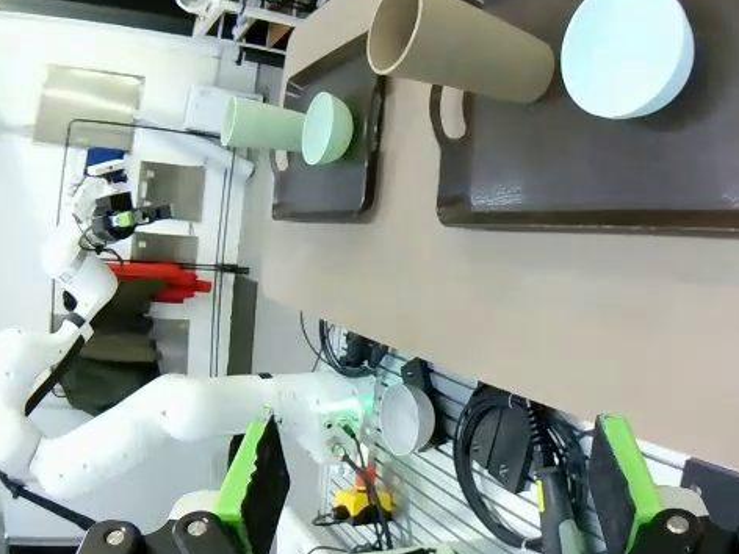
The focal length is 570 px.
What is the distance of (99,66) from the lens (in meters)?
3.698

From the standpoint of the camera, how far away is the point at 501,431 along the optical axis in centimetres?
72.7

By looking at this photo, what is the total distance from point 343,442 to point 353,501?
0.392 ft

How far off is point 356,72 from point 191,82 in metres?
3.667

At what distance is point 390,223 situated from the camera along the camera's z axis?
0.755 meters

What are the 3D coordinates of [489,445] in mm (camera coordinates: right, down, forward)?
(161, 232, 748)

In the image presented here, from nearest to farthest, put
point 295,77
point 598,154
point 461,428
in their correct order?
point 598,154, point 461,428, point 295,77

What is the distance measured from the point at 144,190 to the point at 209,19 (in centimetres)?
153.9

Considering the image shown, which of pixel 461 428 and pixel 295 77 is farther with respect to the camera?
pixel 295 77

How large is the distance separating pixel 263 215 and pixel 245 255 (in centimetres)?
47.2

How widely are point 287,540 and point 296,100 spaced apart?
99.0cm

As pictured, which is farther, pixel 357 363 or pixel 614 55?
pixel 357 363

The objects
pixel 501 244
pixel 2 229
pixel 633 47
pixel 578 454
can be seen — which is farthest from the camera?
pixel 2 229

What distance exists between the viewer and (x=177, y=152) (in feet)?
13.587

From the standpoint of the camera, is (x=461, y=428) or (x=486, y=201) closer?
(x=486, y=201)

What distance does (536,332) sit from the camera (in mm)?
513

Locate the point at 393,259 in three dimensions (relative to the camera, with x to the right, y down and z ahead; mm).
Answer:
(31, -24, 745)

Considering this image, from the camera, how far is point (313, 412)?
103.9cm

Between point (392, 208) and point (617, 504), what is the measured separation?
66.0 cm

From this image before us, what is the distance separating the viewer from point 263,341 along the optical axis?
383.6 cm

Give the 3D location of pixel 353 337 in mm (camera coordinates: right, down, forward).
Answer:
(-32, 113, 1068)

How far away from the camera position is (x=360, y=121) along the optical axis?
2.752 feet

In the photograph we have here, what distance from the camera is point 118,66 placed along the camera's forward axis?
12.380 feet
